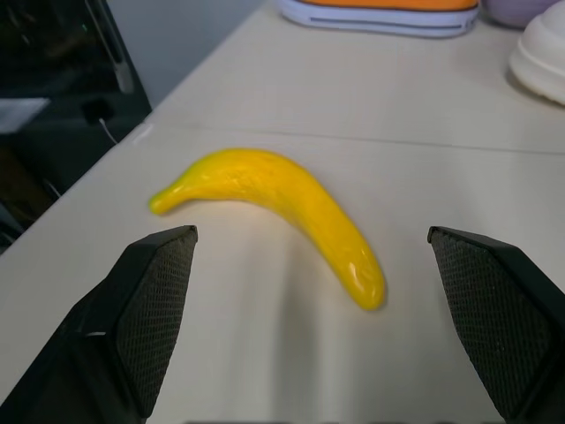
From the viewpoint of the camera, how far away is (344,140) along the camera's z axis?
0.270 metres

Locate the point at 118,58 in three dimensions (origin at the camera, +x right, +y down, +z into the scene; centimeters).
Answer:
(-44.1, -41.9, 92.2)

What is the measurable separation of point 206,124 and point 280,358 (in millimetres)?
223

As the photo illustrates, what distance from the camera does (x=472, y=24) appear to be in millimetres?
392

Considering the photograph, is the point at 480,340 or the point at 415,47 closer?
the point at 480,340

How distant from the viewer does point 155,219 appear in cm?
22.2

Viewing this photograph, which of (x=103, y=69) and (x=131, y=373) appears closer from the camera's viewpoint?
(x=131, y=373)

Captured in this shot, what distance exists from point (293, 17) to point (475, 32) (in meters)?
0.228

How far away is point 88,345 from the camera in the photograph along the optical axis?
0.057 metres

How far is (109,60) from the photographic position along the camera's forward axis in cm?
94.1

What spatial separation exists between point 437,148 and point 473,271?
0.638ft

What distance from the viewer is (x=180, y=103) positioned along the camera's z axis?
34.5cm

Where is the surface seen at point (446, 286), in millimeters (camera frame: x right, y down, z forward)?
(45, 20, 96)

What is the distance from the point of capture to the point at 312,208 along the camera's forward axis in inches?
7.27

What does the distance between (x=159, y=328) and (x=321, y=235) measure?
11.3cm

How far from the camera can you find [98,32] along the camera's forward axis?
0.895 m

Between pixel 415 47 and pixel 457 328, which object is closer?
pixel 457 328

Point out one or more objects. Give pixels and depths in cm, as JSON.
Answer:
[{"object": "yellow banana", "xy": [282, 198], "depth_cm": 19.7}]
